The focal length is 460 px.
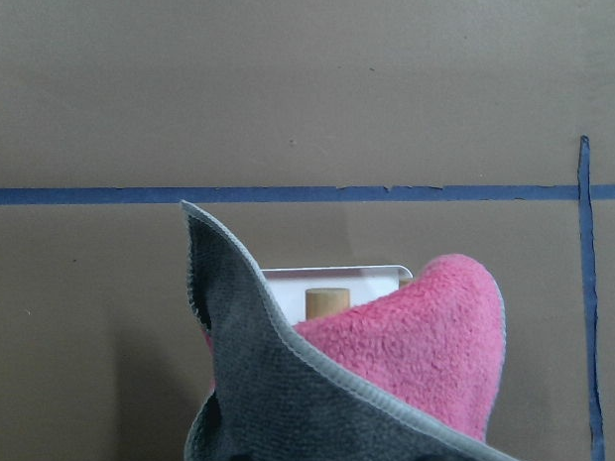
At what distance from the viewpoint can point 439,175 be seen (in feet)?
1.00

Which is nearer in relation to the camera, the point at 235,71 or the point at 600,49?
the point at 235,71

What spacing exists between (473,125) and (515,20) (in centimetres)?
8.1

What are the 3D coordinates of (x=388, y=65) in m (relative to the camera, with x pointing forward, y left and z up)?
(0.305, -0.053, 0.109)

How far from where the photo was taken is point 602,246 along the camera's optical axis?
0.31 meters

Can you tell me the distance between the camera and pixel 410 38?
308mm

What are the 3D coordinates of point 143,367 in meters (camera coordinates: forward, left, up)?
(0.279, 0.099, -0.083)

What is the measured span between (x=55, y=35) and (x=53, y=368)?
0.20m

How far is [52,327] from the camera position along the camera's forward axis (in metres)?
0.28

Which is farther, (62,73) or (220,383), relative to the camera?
(62,73)

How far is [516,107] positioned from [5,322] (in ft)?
1.15

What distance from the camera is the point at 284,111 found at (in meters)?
0.30

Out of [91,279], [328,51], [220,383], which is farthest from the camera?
[328,51]

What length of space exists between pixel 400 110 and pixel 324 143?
55 mm

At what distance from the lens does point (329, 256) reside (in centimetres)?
29.3

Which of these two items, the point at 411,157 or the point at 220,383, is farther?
the point at 411,157

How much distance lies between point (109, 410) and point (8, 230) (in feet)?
0.41

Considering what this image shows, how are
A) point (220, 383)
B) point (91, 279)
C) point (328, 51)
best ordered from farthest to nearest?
point (328, 51) > point (91, 279) > point (220, 383)

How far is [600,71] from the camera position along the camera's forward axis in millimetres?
319

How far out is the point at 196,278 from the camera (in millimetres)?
204

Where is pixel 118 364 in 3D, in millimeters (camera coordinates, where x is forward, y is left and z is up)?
(277, 114, -81)

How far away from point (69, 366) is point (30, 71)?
0.598 feet

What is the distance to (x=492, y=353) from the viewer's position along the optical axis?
209 millimetres
